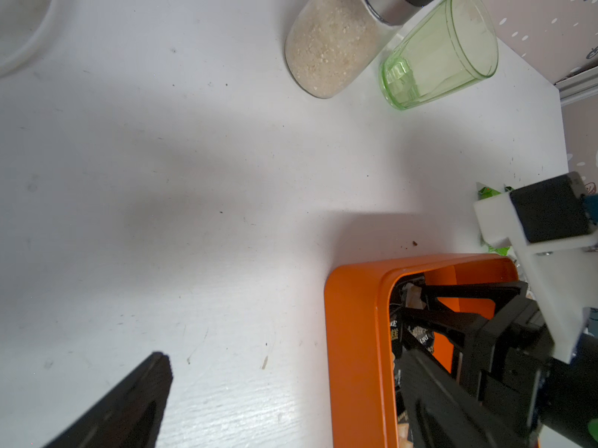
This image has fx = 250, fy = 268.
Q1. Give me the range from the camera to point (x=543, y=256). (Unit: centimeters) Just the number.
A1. 13

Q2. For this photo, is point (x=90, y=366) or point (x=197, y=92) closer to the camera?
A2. point (x=90, y=366)

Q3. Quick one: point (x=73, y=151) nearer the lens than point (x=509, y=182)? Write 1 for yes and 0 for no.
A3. 1

